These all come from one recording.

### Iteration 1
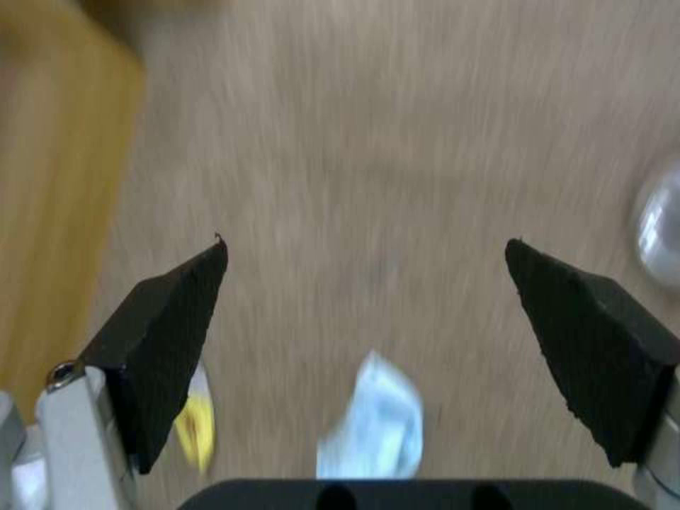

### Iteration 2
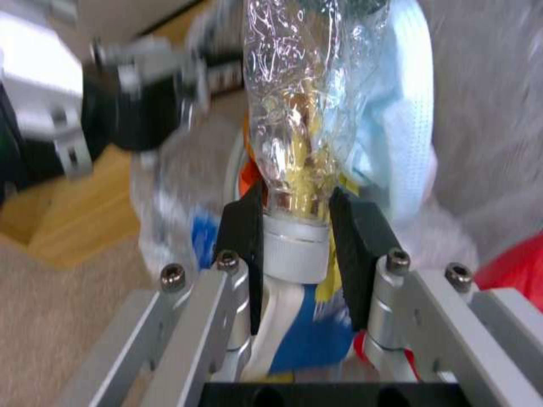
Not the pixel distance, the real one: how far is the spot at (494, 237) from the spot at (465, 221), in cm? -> Roughly 3.6 cm in a straight line.
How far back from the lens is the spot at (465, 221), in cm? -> Its depth is about 38.8 cm.
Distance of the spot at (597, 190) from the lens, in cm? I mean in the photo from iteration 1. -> The spot at (597, 190) sits about 22.1 cm away.
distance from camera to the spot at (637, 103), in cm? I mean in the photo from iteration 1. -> Estimated at 21.6 cm.
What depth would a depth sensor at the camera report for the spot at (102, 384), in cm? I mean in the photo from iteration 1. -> It's 6.9 cm away.
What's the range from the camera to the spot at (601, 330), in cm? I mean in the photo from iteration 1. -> Depth: 8.1 cm.
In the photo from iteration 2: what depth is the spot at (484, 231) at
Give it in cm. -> About 37.7 cm.
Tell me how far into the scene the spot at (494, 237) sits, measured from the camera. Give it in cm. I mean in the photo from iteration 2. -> About 37.0 cm from the camera.
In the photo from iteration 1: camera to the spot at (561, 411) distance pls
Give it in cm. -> Its depth is about 22.0 cm.
